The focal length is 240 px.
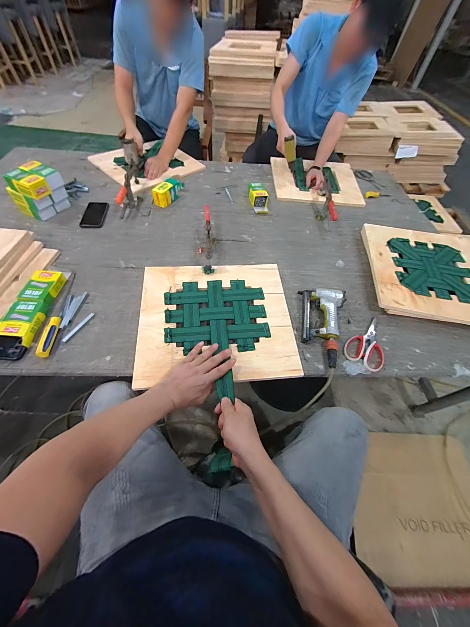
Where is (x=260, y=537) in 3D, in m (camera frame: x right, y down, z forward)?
(0.041, 0.367, 0.394)

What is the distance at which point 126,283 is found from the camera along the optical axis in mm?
756

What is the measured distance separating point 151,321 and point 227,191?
76.0 centimetres

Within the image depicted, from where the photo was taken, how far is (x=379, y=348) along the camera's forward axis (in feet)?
2.212

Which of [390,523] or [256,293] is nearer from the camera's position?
[256,293]

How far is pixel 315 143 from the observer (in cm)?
138.2

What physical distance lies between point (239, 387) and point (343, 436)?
645 millimetres

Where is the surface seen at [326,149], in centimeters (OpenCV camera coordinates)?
(46.6, -83.1, 122.4)

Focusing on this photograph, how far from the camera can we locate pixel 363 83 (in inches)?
45.75

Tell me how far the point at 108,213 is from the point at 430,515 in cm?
165.1

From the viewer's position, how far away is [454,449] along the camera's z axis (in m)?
0.992

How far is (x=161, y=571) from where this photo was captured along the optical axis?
262 mm

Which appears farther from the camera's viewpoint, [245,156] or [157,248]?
[245,156]

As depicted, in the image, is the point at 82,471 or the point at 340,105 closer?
the point at 82,471

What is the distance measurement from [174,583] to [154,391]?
299mm

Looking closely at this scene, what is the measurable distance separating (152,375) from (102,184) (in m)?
0.974

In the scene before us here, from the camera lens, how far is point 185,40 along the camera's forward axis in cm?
102.5

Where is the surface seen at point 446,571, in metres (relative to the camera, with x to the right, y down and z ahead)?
(0.677, 0.823, 0.771)

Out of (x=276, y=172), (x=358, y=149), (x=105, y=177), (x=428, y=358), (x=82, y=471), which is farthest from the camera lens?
(x=358, y=149)

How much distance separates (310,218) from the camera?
1052 mm

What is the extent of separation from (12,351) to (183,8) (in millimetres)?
1381

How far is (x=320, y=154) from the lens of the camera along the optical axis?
1.226m

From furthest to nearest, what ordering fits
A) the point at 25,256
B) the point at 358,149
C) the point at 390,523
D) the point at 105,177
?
the point at 358,149 > the point at 105,177 > the point at 390,523 > the point at 25,256
